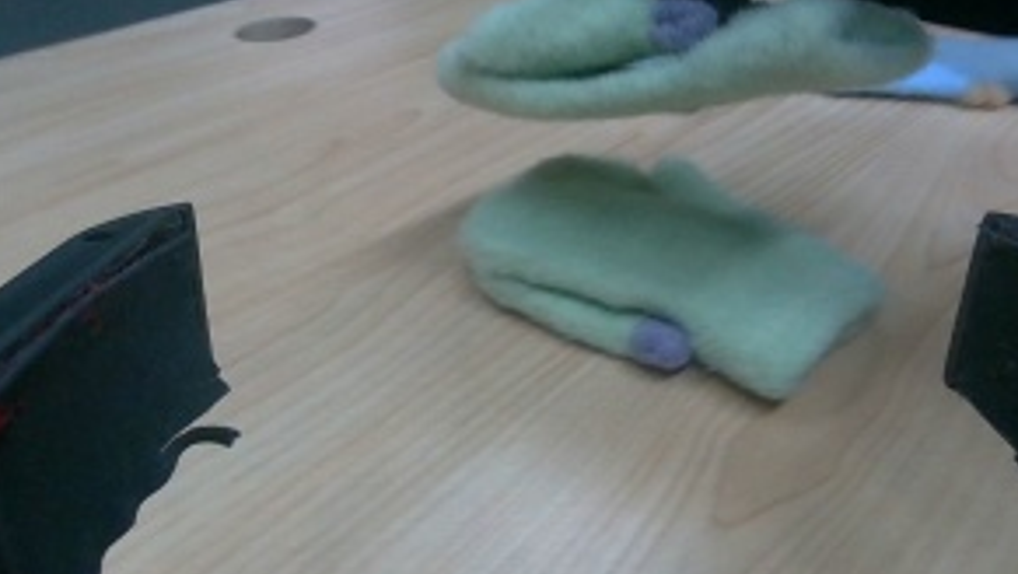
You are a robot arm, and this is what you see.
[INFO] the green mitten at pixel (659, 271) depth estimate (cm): 21
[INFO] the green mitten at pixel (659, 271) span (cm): 11
